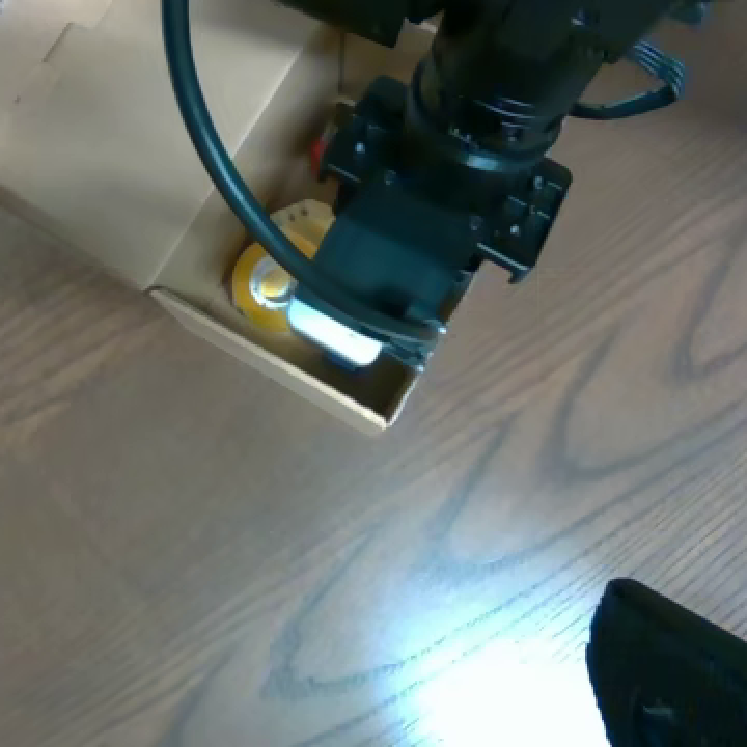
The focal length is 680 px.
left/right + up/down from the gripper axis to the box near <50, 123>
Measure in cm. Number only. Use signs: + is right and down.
[-12.1, -3.4]
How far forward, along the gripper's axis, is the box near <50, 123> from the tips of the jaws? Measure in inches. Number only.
12.3
